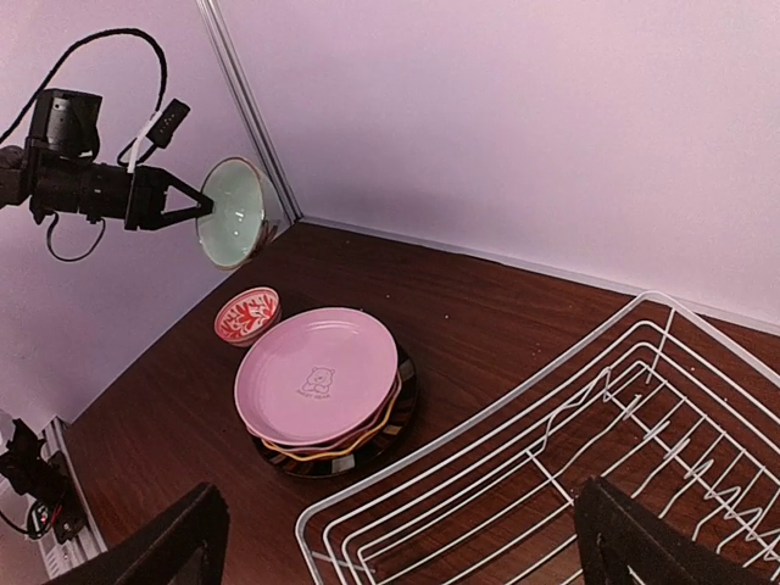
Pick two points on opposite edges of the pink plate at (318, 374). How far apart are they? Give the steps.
True span ≈ 19.6 cm
Opposite edges: (241, 414), (391, 338)
Span in pixels = sqrt((391 - 241)^2 + (414 - 338)^2) = 168 px
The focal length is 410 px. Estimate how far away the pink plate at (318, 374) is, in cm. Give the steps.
Depth = focal length * true span / span in pixels = 410 * 19.6 / 168 = 47.8 cm
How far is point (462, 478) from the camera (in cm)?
39.3
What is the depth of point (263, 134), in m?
0.85
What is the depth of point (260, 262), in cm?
83.5
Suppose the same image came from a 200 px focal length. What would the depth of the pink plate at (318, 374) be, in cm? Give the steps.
Depth = focal length * true span / span in pixels = 200 * 19.6 / 168 = 23.3 cm
